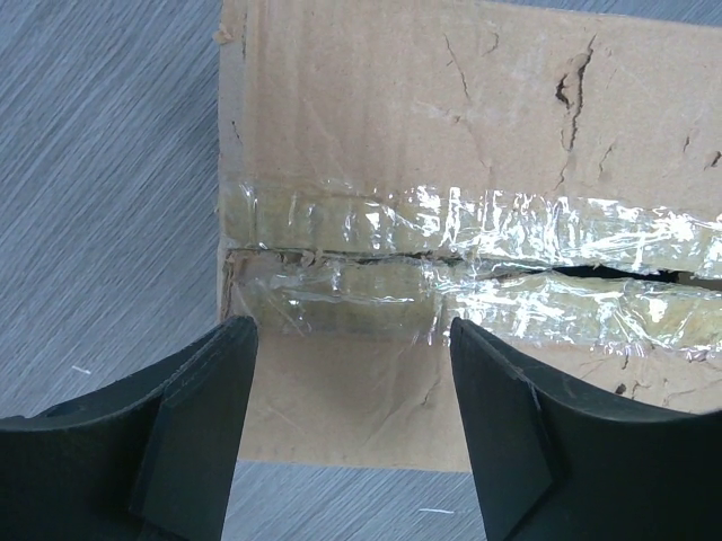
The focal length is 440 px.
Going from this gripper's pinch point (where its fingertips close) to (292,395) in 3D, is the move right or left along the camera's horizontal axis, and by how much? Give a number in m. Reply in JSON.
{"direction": "left", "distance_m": 0.022}

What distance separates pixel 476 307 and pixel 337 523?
0.718 ft

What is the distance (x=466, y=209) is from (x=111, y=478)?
0.396 feet

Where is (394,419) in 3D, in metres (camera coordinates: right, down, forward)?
(0.012, 0.054, 0.164)

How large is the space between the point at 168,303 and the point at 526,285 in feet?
0.642

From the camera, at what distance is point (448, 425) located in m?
0.166

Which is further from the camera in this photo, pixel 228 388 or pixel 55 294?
pixel 55 294

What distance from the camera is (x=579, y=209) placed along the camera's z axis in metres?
0.149

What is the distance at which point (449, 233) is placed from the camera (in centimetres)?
14.8

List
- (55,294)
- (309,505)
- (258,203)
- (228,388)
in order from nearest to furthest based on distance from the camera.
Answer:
1. (228,388)
2. (258,203)
3. (55,294)
4. (309,505)

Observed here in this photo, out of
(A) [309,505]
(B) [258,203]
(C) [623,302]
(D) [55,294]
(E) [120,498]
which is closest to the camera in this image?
(E) [120,498]

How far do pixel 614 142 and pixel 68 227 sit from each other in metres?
0.262

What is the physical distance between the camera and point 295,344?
154 mm

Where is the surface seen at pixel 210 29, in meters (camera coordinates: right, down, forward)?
(-0.076, -0.122, 0.221)

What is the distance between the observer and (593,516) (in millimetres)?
65

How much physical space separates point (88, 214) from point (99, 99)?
61 mm

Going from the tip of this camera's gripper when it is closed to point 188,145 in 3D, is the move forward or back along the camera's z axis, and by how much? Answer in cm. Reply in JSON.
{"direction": "forward", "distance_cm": 8.4}

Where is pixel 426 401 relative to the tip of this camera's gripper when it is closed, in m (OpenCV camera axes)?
(0.027, 0.029, 0.014)

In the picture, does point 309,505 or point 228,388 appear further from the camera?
point 309,505

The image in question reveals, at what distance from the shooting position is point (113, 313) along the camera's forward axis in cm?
25.3

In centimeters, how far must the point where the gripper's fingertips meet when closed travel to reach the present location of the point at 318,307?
1.3

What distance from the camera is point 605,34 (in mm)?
134

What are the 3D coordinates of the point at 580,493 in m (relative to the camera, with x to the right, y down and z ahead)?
(0.032, 0.033, 0.065)

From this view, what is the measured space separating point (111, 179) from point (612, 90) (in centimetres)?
23.4

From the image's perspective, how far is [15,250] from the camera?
0.791ft

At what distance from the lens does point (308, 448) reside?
0.164 m

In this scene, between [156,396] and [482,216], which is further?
[482,216]
